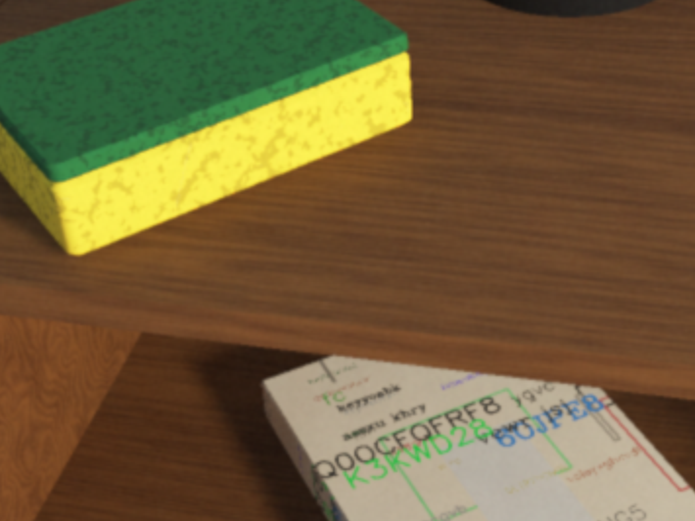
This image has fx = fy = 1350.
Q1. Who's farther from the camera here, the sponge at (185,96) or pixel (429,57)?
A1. pixel (429,57)

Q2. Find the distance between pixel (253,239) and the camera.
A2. approximately 37.1 centimeters

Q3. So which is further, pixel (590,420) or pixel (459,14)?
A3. pixel (590,420)

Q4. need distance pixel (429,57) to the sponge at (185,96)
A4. approximately 10.2 centimeters

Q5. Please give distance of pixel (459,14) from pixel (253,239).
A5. approximately 13.9 centimeters

